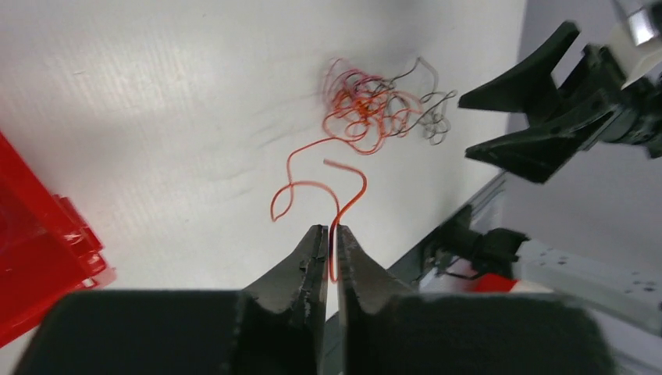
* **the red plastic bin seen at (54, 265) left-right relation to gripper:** left
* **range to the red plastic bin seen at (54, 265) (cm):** 20.7
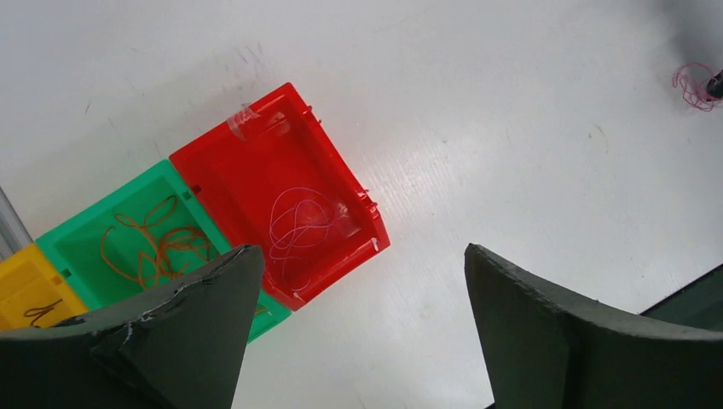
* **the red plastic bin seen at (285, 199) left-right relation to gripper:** left
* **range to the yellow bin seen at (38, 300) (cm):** 35.5
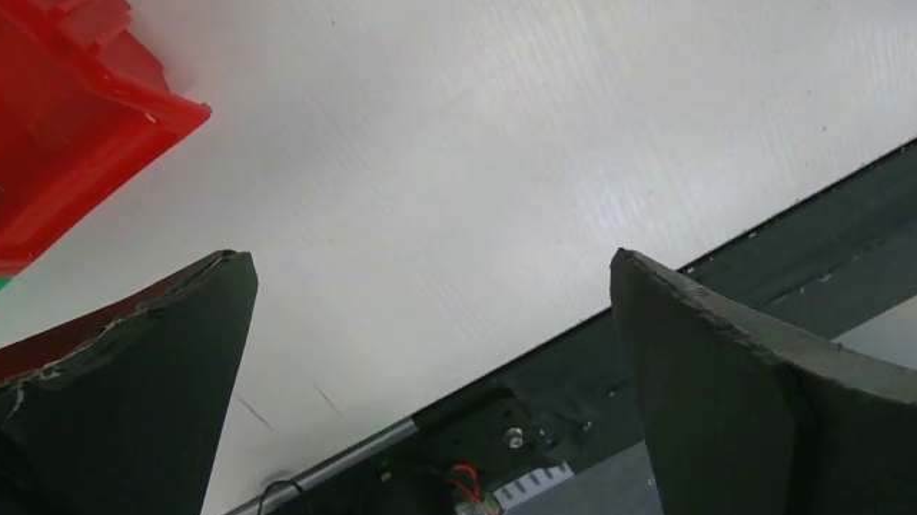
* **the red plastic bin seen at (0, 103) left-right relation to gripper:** left
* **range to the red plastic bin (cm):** 27.0
